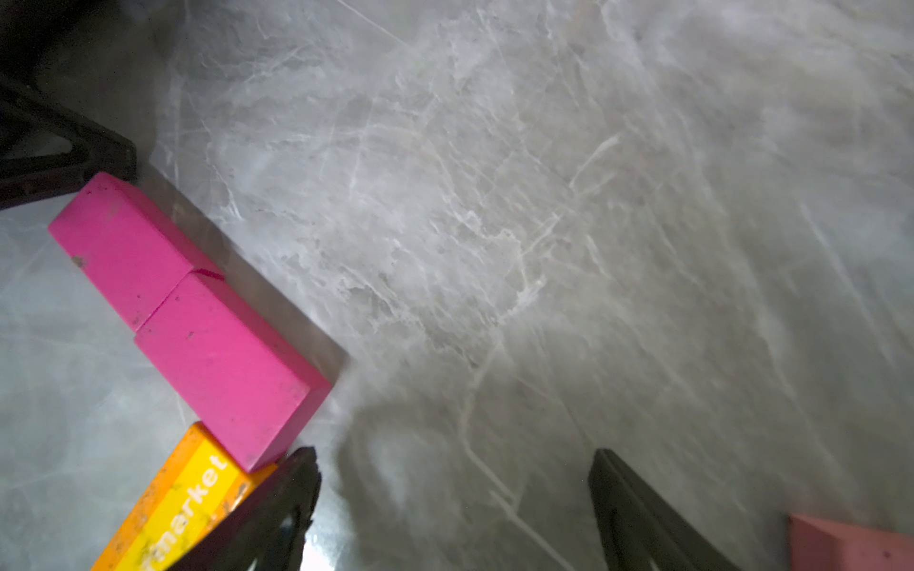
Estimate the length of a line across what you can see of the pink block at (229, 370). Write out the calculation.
Physical size ≈ 6.2 cm
Edges: (162, 305), (296, 435)
Size in pixels = sqrt((296 - 162)^2 + (435 - 305)^2) = 187 px
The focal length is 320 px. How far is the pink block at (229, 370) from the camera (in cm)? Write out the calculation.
Distance from the camera = focal length * physical size / size in pixels = 320 * 6.2 / 187 = 10.6 cm
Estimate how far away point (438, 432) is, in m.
0.11
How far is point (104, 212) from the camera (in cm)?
11.9
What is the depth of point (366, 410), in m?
0.11
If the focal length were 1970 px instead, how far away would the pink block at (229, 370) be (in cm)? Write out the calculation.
Distance from the camera = focal length * physical size / size in pixels = 1970 * 6.2 / 187 = 65.3 cm
